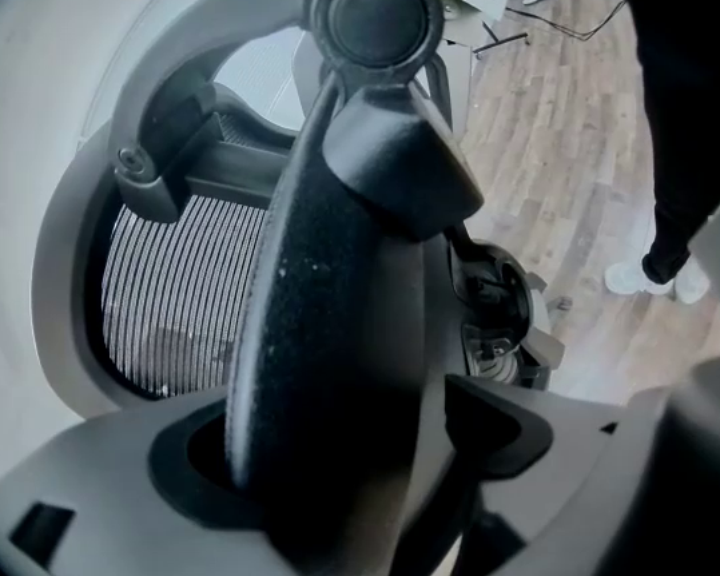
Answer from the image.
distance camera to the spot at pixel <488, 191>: 38.3 inches.
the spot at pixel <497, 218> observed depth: 35.9 inches.
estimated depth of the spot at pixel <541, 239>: 28.2 inches.
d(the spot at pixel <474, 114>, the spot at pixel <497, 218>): 37.9 inches.
